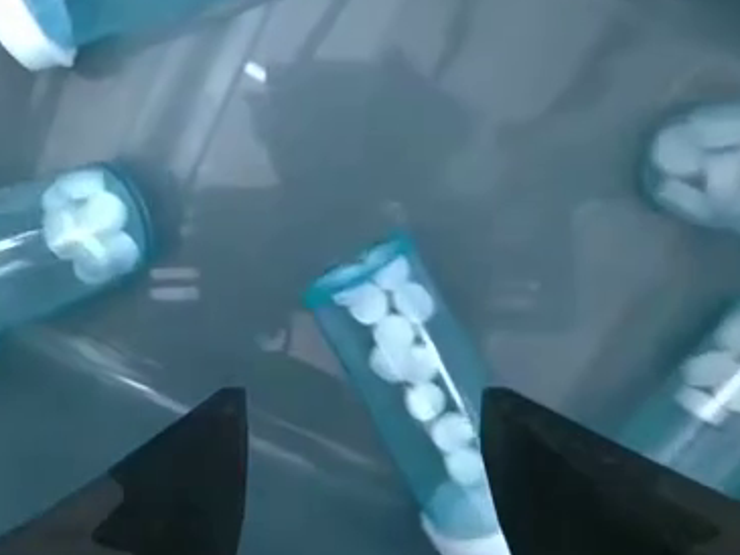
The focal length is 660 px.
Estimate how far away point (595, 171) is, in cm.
12.7
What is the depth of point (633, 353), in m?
0.137
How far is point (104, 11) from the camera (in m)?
0.108
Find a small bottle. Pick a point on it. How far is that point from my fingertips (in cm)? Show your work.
Where the fingertips would meet: pixel (367, 420), depth ≈ 11.0 cm
Small bottle: pixel (398, 341), depth ≈ 12.7 cm
Forward = object depth - fingertip depth = 12.7 - 11.0 = 1.7 cm
Right of the fingertips ≈ 0.7 cm
Down from the fingertips ≈ -1.2 cm
Straight-line distance = √(forward² + right² + down²) = √(1.7² + 0.7² + (-1.2)²) = 2.2 cm
